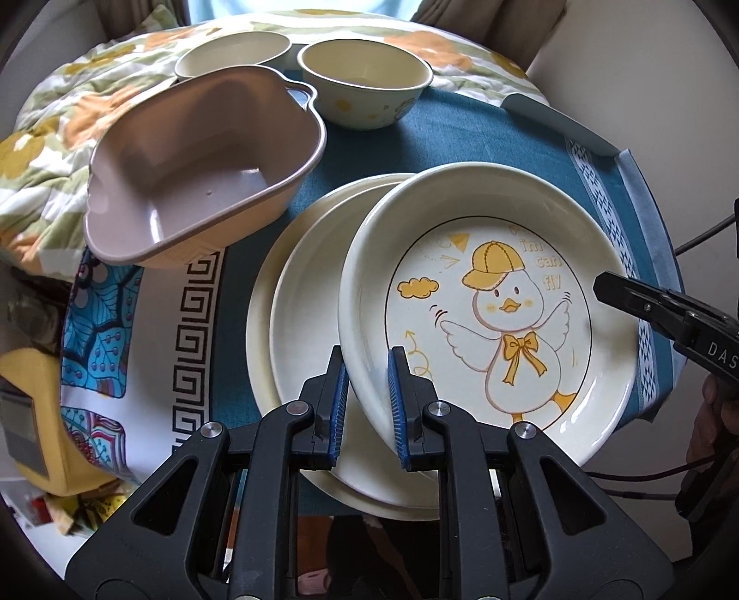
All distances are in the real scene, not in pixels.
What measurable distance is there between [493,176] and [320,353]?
13.7cm

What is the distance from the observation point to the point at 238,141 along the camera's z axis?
0.206m

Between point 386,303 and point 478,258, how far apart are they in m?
0.059

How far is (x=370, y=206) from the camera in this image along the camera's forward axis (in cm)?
16.2

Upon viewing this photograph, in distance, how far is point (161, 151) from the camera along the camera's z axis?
0.170 metres

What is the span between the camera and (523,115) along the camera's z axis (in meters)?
0.321

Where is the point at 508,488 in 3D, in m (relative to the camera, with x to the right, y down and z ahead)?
(0.038, 0.056, 0.056)

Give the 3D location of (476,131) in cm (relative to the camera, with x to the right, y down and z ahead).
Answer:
(12.3, -17.6, 27.8)

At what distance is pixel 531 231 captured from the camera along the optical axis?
15.8 cm

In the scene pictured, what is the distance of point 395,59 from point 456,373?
0.960 ft

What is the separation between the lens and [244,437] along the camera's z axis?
0.219ft

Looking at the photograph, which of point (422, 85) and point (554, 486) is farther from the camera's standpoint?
point (422, 85)

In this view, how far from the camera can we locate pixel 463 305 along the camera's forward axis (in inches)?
5.60

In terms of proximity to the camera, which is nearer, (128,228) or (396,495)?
(396,495)

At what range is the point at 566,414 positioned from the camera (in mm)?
114

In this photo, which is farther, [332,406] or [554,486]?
[332,406]

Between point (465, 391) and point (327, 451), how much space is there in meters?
0.083

